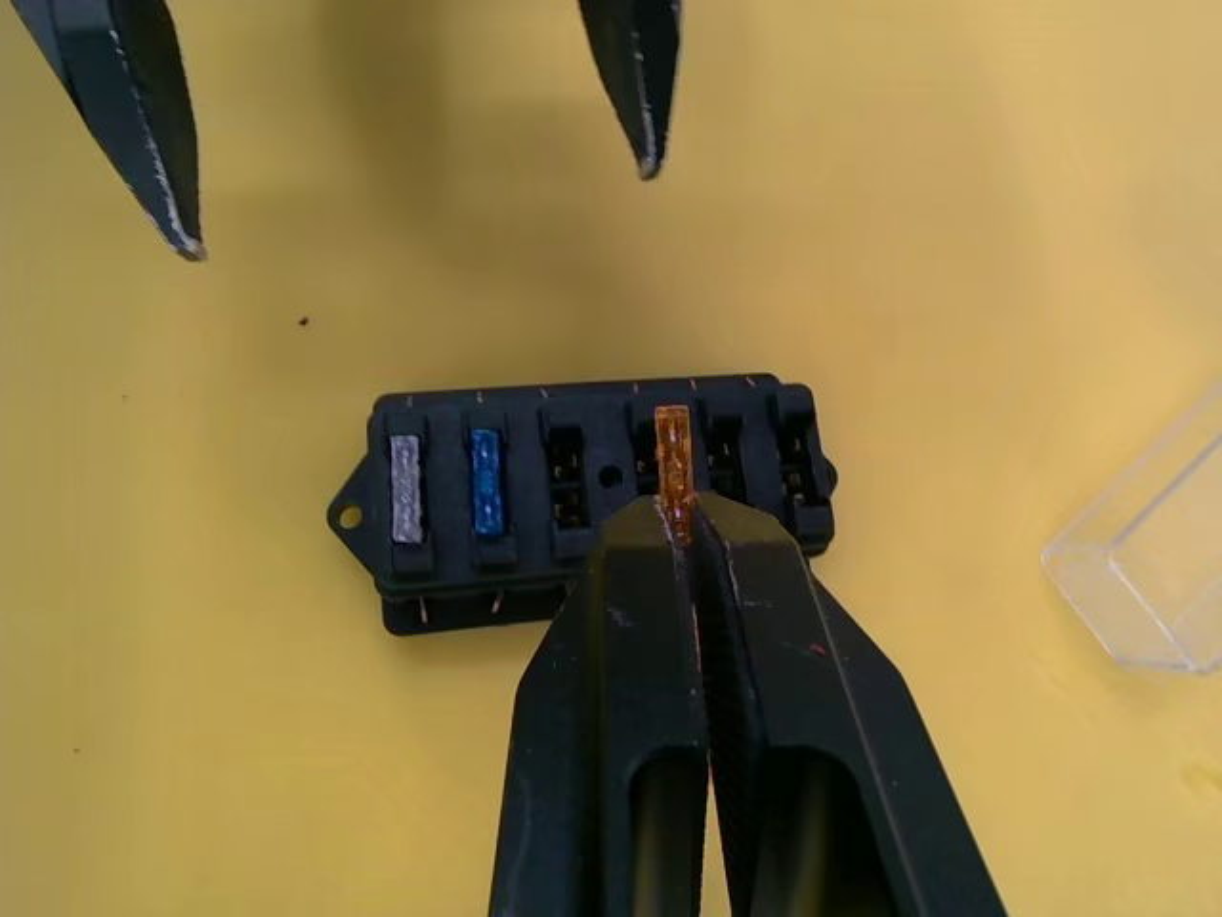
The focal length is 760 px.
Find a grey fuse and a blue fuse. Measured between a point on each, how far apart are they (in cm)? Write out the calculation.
Grey fuse: at (403, 488), depth ≈ 13.8 cm
Blue fuse: at (487, 480), depth ≈ 14.1 cm
Offset in the image plane ≈ 1.5 cm
Depth offset = 14.1 - 13.8 = 0.3 cm
Straight-line distance = √(offset in the image plane² + depth offset²) = √(1.5² + 0.3²) = 1.5 cm
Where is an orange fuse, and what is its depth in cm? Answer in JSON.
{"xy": [671, 444], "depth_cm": 10.9}
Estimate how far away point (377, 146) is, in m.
0.18
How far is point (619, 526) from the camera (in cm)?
8.4
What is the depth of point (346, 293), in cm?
17.3
